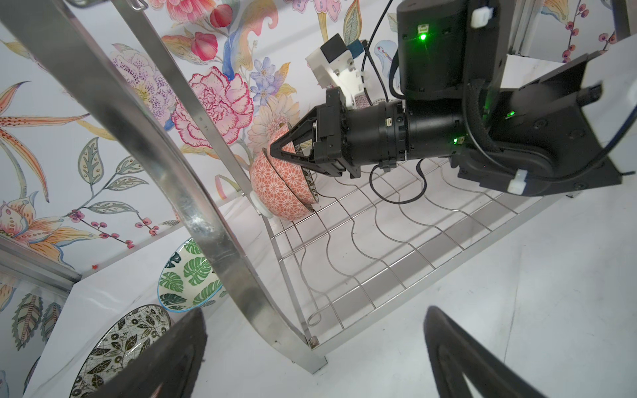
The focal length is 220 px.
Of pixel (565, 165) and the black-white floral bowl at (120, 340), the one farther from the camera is the black-white floral bowl at (120, 340).
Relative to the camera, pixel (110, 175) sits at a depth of 42.3 centimetres.
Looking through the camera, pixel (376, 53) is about 50.3 centimetres away.
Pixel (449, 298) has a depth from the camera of 25.2 centimetres.
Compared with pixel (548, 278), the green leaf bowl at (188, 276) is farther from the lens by 11.3 centimetres.
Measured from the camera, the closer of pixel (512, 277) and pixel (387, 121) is pixel (387, 121).
